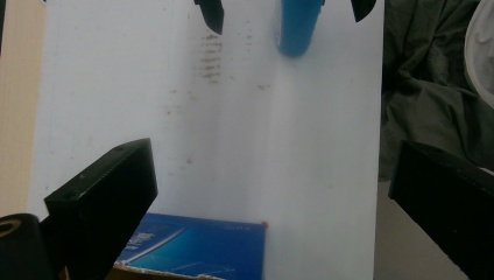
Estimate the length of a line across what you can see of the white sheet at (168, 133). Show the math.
Real size ≈ 49.7 cm
Opposite edges: (37, 129), (378, 141)
Apparent size = √((378 − 37)² + (141 − 129)²) = 341 px
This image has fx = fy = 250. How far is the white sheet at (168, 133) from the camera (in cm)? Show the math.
Depth = focal length × real size / apparent size = 250 × 49.7 / 341 = 36.4 cm
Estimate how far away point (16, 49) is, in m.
0.399
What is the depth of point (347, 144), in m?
0.343
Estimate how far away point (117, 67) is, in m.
0.374
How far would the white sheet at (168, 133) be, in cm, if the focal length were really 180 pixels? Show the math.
Depth = focal length × real size / apparent size = 180 × 49.7 / 341 = 26.2 cm
